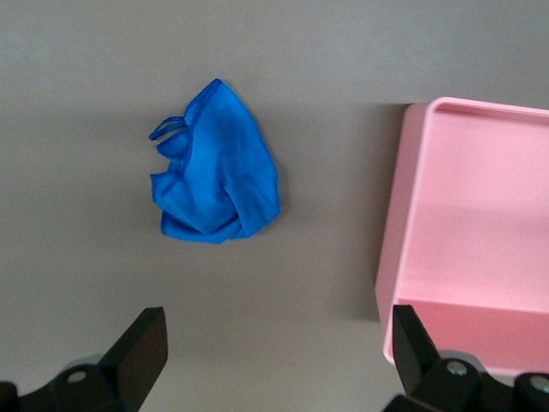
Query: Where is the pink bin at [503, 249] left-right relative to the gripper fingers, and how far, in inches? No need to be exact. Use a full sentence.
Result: The TCP must translate sideways to align with the pink bin at [503, 249], by 9 in right.
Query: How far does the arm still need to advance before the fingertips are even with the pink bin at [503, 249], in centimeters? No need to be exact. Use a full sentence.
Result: The approach-axis offset between the TCP and the pink bin at [503, 249] is 26 cm.
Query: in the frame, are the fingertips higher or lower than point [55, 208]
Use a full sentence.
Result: The fingertips are lower in the frame.
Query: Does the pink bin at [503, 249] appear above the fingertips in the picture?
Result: Yes.
